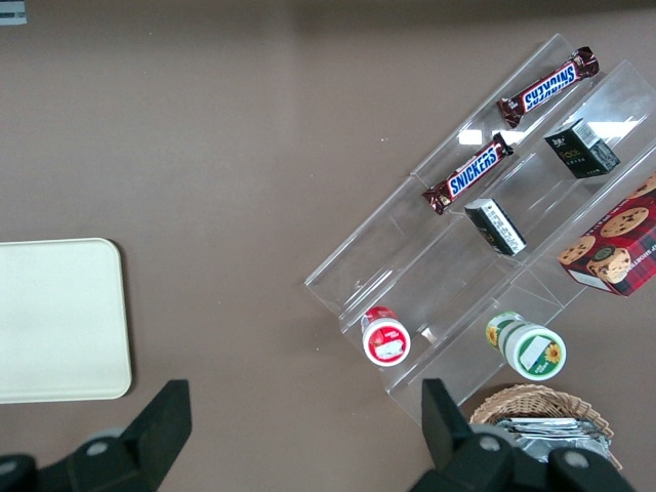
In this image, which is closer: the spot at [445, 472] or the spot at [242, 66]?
the spot at [445, 472]

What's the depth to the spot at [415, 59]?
595 millimetres

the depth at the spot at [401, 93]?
600 millimetres

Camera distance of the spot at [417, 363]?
534 millimetres

